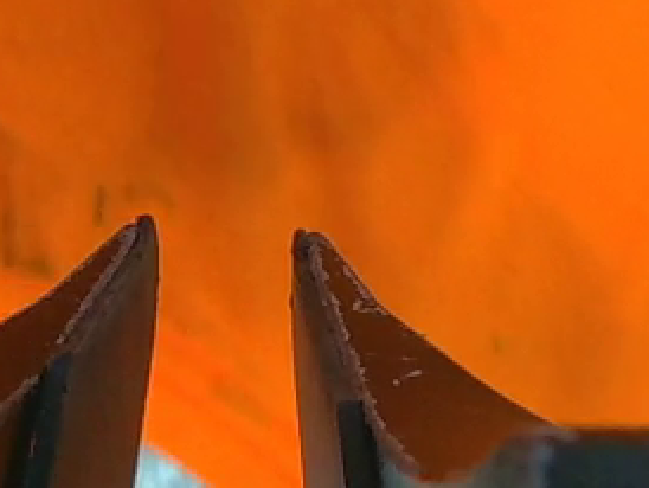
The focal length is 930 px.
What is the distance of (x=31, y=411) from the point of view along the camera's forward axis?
78mm

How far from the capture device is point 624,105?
0.590ft

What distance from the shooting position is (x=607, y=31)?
17.3 centimetres

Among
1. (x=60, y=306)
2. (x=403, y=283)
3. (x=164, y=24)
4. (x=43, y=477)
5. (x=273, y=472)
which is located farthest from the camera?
(x=273, y=472)

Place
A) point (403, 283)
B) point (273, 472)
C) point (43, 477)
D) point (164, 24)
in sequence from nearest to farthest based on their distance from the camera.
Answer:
point (43, 477) → point (164, 24) → point (403, 283) → point (273, 472)

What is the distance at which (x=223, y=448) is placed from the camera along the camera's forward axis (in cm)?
21.2

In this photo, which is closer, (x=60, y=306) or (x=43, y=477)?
(x=43, y=477)

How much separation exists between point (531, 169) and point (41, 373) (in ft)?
0.396

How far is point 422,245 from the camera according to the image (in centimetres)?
18.9

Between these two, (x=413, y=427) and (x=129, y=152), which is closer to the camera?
(x=413, y=427)

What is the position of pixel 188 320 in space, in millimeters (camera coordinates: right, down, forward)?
(-28, 16, 193)

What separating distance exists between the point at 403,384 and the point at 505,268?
113mm

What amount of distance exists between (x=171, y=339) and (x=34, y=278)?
0.031 metres

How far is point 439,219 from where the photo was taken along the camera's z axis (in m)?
0.187

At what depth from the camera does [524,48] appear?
17.3 cm

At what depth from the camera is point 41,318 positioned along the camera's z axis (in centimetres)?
10.1

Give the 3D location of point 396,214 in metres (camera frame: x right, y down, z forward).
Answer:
(0.014, -0.006, 0.185)

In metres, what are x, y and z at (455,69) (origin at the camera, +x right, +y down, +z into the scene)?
(0.024, -0.033, 0.173)

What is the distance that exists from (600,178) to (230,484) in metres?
0.106

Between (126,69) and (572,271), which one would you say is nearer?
(126,69)

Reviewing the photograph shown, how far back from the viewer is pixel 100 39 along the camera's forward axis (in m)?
0.162

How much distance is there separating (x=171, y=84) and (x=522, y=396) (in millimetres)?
106
